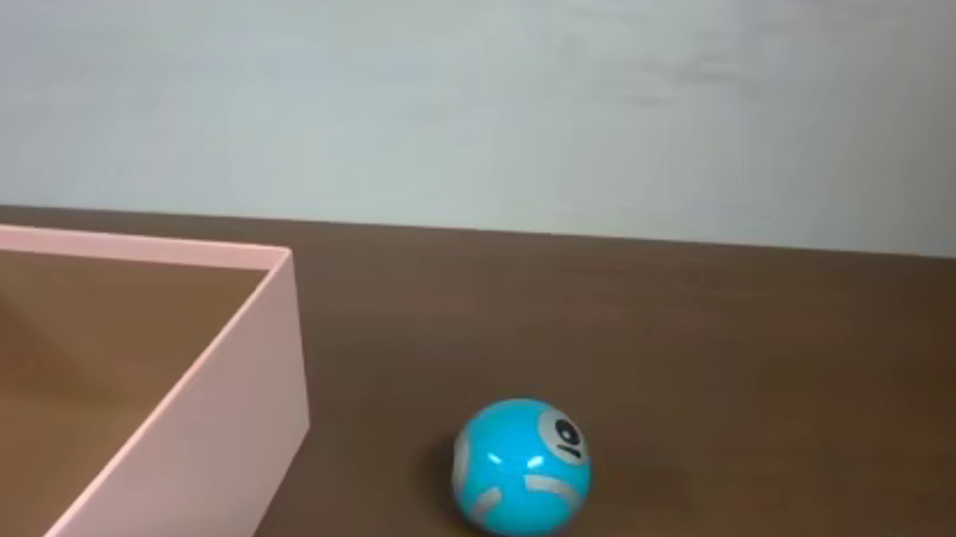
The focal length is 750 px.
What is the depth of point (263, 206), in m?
0.640
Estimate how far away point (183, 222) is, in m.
0.628
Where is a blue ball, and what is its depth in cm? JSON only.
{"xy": [519, 475], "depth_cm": 29.7}
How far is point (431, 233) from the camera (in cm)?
62.0
